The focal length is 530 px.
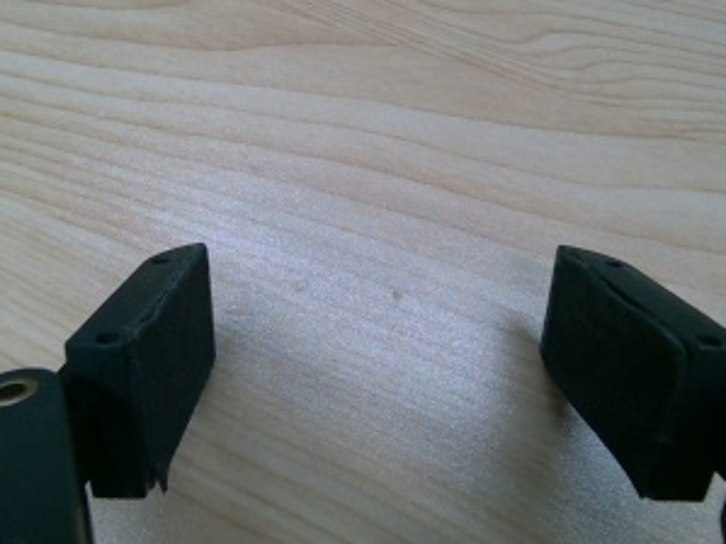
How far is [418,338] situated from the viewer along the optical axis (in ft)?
0.353

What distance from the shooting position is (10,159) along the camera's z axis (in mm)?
124

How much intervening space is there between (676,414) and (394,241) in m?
0.064

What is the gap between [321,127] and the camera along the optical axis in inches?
5.21

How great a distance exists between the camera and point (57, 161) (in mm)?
124

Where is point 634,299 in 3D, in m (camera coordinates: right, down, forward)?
(0.038, 0.004, 0.075)

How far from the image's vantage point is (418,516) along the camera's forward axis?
0.093 m

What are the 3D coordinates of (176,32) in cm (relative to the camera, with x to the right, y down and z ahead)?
(-5.3, -6.8, 14.6)

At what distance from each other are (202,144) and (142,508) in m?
0.082

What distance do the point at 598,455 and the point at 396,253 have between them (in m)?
0.055

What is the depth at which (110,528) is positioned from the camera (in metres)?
0.089

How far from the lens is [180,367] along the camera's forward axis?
70 millimetres

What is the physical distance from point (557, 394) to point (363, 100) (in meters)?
0.085

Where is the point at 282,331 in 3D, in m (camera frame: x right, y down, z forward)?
(-0.016, 0.012, 0.107)

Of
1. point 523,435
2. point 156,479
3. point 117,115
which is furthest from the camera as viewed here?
point 117,115

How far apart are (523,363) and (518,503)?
26 millimetres

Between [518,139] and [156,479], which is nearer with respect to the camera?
[156,479]

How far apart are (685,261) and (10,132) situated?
0.536 ft

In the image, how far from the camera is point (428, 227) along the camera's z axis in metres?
0.120

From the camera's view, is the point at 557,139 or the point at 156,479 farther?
the point at 557,139

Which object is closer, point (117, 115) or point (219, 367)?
point (219, 367)

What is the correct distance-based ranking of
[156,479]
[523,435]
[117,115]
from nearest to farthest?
1. [156,479]
2. [523,435]
3. [117,115]

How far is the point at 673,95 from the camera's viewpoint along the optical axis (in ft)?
0.468
